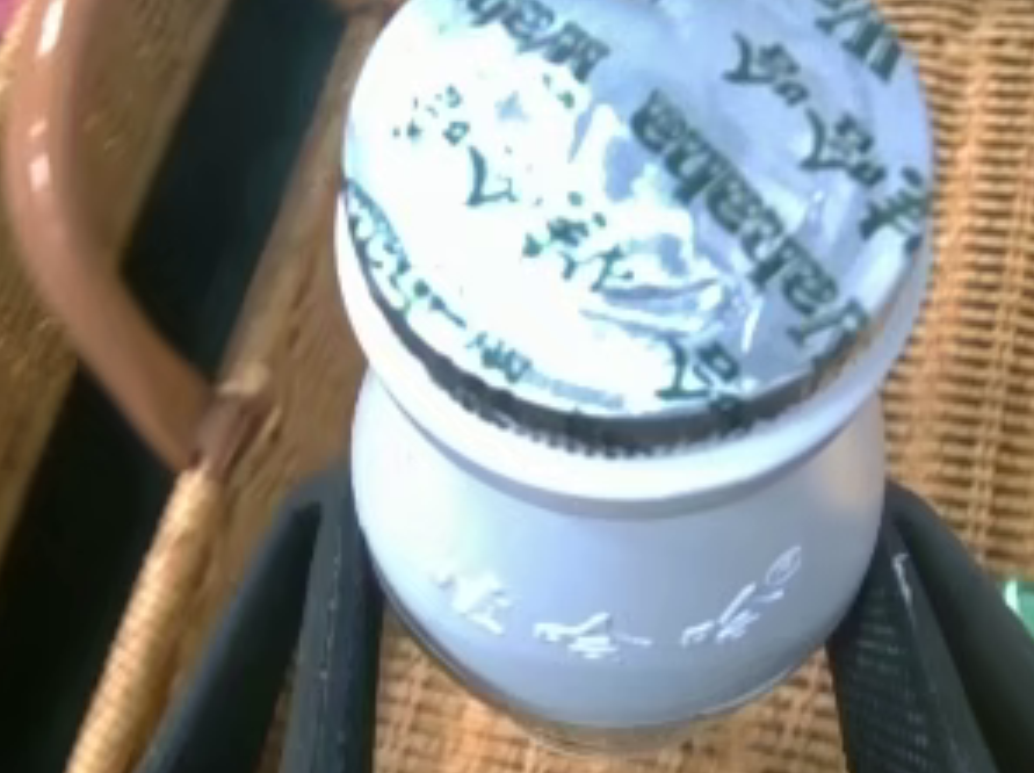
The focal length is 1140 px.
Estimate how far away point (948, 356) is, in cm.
27.2
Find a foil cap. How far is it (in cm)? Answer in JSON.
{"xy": [642, 127], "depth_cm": 6.5}
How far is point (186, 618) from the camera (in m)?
0.21
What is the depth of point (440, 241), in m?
0.06
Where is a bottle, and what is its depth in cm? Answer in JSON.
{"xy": [635, 207], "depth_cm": 6.4}
